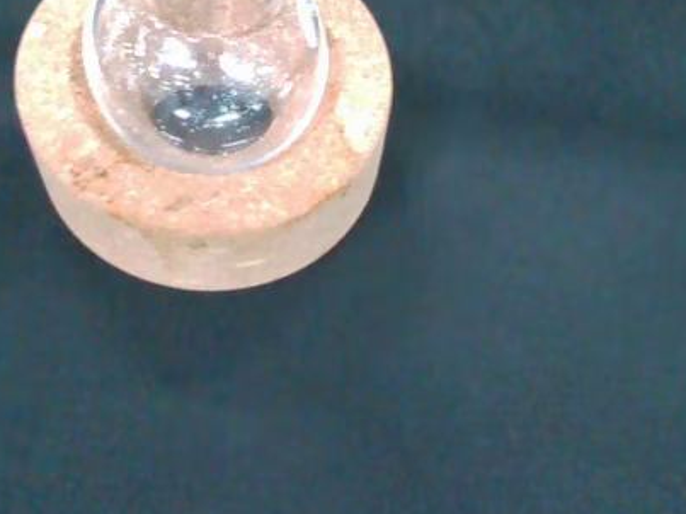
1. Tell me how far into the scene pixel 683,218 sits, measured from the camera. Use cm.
approx. 24.9 cm
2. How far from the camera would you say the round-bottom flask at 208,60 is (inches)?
approx. 8.0 in
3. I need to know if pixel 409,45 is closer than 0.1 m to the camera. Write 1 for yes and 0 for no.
0
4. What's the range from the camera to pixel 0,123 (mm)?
approx. 242 mm
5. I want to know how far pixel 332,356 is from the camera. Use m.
approx. 0.225 m
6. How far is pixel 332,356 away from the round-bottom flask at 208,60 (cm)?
approx. 6.8 cm
